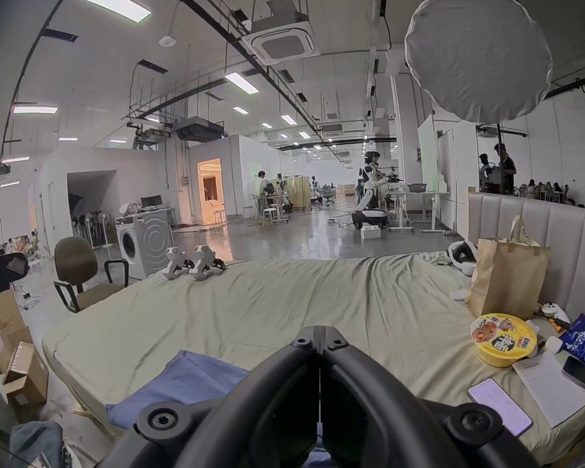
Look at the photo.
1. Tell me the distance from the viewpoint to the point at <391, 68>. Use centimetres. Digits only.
370.1
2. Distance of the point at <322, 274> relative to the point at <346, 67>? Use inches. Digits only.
292.4
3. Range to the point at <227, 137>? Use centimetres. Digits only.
719.0
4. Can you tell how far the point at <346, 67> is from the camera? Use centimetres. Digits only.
580.5
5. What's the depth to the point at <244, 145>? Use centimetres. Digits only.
728.4
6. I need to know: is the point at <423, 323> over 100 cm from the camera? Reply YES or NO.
NO
